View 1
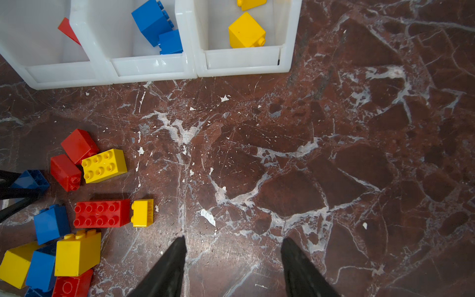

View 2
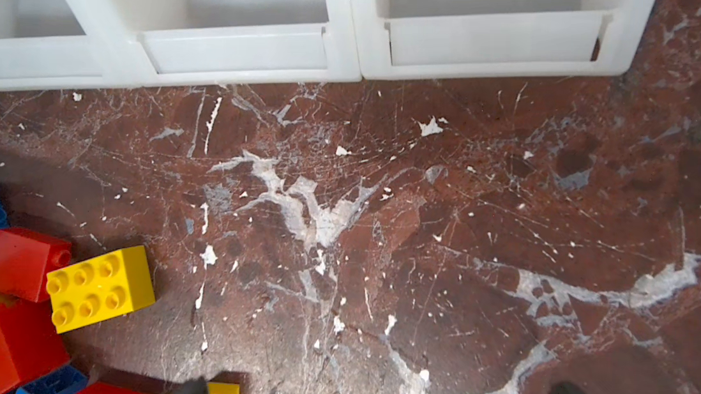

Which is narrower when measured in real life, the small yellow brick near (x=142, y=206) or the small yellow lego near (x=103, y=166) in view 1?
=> the small yellow brick
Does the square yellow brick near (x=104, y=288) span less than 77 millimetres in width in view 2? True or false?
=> true
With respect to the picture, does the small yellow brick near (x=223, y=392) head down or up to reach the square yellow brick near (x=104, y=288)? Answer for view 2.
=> up
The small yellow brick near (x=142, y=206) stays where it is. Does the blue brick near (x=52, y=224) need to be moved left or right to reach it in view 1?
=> right
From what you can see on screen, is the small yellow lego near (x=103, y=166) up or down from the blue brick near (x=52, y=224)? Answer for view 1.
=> up
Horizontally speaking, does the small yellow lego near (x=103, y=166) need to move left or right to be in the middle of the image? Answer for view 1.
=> right
